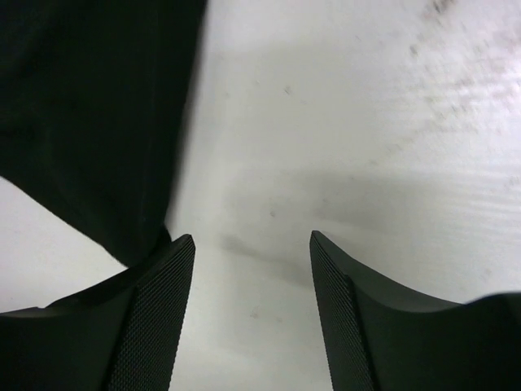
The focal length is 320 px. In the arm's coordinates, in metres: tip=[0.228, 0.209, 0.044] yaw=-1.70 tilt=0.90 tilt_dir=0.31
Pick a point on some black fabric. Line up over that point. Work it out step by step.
Black fabric: pixel (94, 72)
Where the gripper would land: (276, 230)
Gap right in the image ≈ -0.127 m
Gap up in the image ≈ 0.100 m
Image right, in the arm's axes = (cos(yaw), sin(yaw)) = (cos(-1.70), sin(-1.70)) = (-0.129, -0.992)
Image up, in the arm's axes = (-sin(yaw), cos(yaw)) = (0.992, -0.129)
Move = gap right × image right + gap up × image up = -0.127 × (-0.129, -0.992) + 0.100 × (0.992, -0.129) = (0.116, 0.113) m
Goal = tip + move = (0.228, 0.209) + (0.116, 0.113) = (0.344, 0.322) m
Length of the move = √(0.116² + 0.113²) = 0.162 m
Lined up already (within 0.02 m)? 0.162 ≥ 0.02, so no
